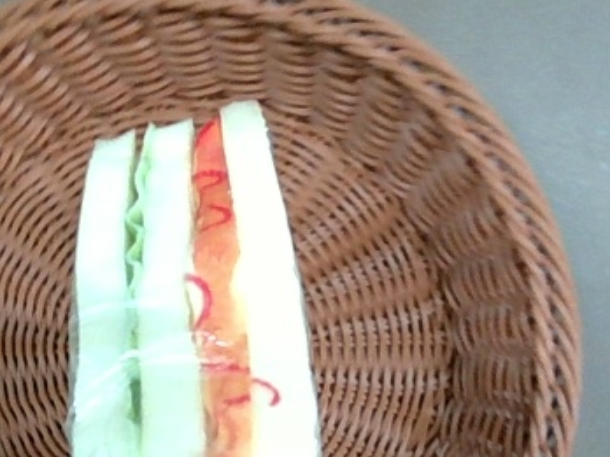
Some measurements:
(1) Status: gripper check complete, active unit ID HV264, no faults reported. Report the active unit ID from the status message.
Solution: The active unit ID is HV264.
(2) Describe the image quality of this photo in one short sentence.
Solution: The photo is slightly blurry, and the white parts look overexposed.
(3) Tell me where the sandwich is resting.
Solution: in the woven basket
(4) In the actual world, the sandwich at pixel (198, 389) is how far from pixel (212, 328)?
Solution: 1.4 centimetres
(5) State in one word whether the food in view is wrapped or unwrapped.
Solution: wrapped
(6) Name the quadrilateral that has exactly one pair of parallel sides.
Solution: a trapezoid (trapezium)
